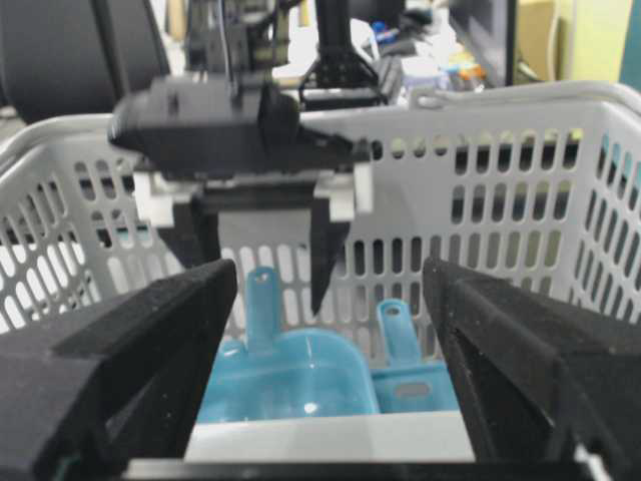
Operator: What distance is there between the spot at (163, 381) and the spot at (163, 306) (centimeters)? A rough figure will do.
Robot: Measured point to point, the spot at (163, 381) and the spot at (163, 306) are 2 cm apart.
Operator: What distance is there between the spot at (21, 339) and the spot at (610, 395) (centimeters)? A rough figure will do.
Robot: Measured point to point, the spot at (21, 339) and the spot at (610, 395) are 8 cm apart.
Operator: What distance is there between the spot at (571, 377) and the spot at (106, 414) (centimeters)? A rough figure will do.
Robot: Measured point to point, the spot at (571, 377) and the spot at (106, 414) are 6 cm apart.
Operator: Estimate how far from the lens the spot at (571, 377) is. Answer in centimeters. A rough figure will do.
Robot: The z-distance from the camera to the spot at (571, 377) is 8 cm.
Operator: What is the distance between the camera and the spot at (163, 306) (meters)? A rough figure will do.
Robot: The range from the camera to the spot at (163, 306) is 0.11 m.
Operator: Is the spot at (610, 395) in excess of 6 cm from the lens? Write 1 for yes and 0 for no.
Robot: 1
